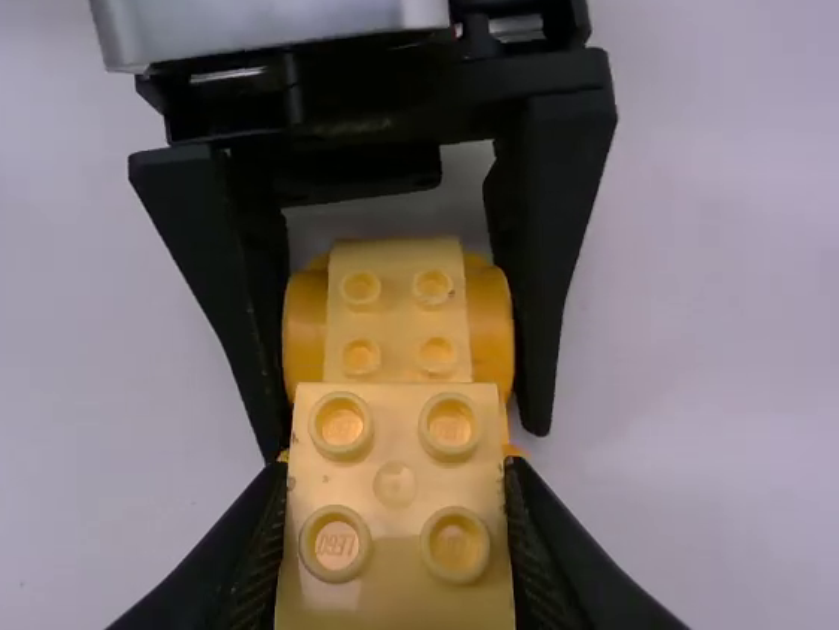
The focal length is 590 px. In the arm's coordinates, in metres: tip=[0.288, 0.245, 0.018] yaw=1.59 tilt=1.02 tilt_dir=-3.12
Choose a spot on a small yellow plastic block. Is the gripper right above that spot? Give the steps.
Small yellow plastic block: at (396, 529)
Spot straight below the gripper: (394, 493)
Offset right in the image ≈ 0.001 m
Offset up in the image ≈ -0.008 m
Image right, in the arm's axes = (cos(yaw), sin(yaw)) = (cos(1.59), sin(1.59)) = (-0.019, 1.000)
Image up, in the arm's axes = (-sin(yaw), cos(yaw)) = (-1.000, -0.019)
Move = offset right · image right + offset up · image up = 0.001 · (-0.019, 1.000) + (-0.008) · (-1.000, -0.019) = (0.008, 0.001) m
Goal = tip + move = (0.288, 0.245) + (0.008, 0.001) = (0.296, 0.246) m
Length of the move = √(0.008² + 0.001²) = 0.008 m
Lined up (within 0.02 m)? 0.008 < 0.02, so yes
